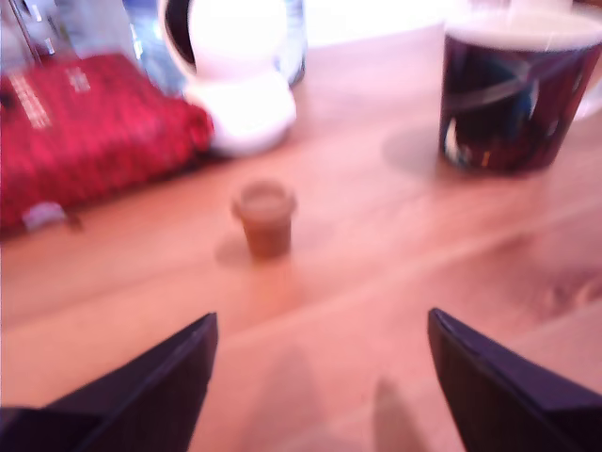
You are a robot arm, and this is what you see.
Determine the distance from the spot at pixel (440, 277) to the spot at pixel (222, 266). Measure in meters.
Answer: approximately 0.101 meters
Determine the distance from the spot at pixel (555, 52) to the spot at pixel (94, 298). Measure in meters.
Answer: approximately 0.241 meters
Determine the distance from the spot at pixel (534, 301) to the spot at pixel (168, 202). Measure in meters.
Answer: approximately 0.195 meters
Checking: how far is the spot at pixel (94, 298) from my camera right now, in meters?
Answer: approximately 0.191 meters
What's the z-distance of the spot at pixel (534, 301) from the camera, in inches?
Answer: approximately 6.9 inches
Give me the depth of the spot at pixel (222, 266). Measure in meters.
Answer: approximately 0.204 meters
